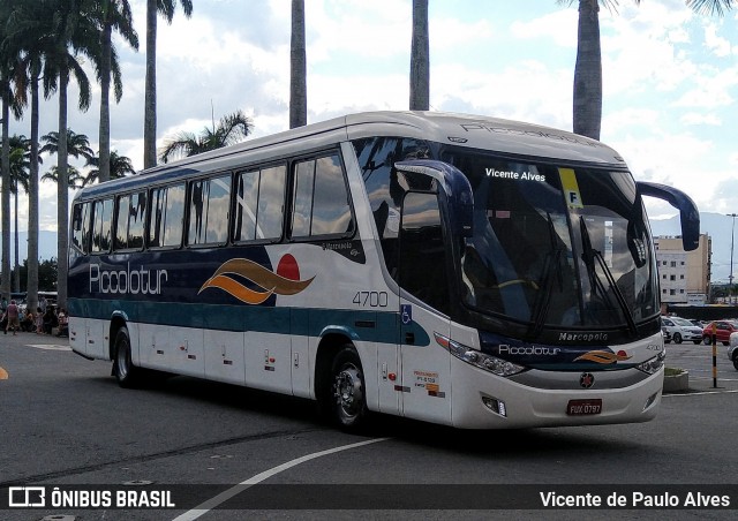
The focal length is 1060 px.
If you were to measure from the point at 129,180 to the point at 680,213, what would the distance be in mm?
11191

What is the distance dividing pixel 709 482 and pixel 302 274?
6113mm

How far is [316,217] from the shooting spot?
1376 centimetres

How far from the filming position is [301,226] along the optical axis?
554 inches

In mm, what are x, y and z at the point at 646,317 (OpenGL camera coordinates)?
(3123, -643, -11930)

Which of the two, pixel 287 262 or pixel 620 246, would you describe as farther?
pixel 287 262

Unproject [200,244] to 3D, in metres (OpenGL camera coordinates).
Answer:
(-2.70, 0.25, -16.91)

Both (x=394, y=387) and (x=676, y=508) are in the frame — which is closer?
(x=676, y=508)

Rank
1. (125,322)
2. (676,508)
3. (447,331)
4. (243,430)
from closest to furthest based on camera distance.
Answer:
(676,508)
(447,331)
(243,430)
(125,322)

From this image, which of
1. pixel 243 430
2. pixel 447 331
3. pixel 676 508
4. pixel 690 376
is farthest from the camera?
pixel 690 376

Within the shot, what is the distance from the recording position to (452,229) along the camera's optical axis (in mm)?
11203

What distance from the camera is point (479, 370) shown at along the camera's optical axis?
431 inches

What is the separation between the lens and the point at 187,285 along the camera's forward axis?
17328 mm

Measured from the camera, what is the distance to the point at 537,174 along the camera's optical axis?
1189cm

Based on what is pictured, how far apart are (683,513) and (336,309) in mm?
5835

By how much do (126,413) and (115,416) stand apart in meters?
0.49

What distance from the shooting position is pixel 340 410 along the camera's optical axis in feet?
43.7

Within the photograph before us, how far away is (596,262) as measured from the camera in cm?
1164

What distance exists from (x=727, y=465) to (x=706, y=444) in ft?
5.19

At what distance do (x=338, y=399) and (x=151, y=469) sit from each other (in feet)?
11.1

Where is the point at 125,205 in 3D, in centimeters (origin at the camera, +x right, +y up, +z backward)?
(-463, 104, -2009)

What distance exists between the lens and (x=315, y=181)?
13.9 m
